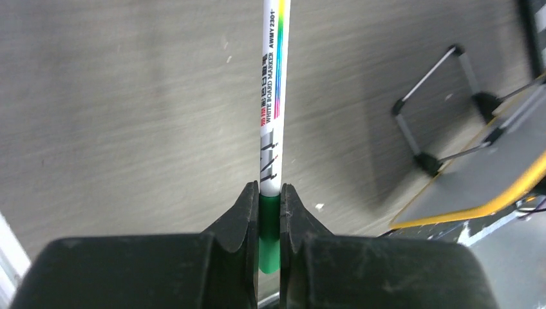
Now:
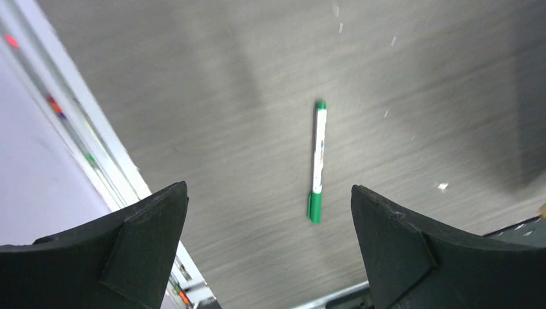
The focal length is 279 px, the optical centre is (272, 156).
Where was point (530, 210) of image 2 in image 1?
[385, 226]
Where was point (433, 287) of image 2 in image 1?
on the gripper
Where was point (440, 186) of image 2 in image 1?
[317, 205]
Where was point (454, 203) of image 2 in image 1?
[329, 221]
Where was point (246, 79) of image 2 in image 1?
[134, 94]
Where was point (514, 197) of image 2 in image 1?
[373, 215]
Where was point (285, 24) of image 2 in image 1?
[176, 47]
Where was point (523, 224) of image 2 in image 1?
[381, 238]
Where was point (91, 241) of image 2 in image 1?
on the gripper
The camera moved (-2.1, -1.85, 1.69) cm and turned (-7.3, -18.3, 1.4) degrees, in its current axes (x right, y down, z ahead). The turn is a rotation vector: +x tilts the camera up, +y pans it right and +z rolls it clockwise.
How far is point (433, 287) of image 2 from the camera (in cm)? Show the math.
Match in image 1: it moves with the camera, so can't triangulate
Estimated depth ≈ 7.3 cm
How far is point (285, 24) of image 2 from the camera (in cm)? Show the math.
Match in image 1: (176, 47)
Lens distortion: small
Corrected for the turn = (176, 47) rotated by (7.3, 18.3, -1.4) degrees = (263, 13)
Parallax in x = 263 - 285 = -22 px
Pixels from centre = 263 - 272 = -9 px
Depth = (focal length × move right - pixels from centre × move ahead) / parallax = (279 × (-2.1) - (-9) × 1.69) / (-22) = (-585.9 - (-15.21)) / (-22) = -570.69 / (-22) = 25.9 cm
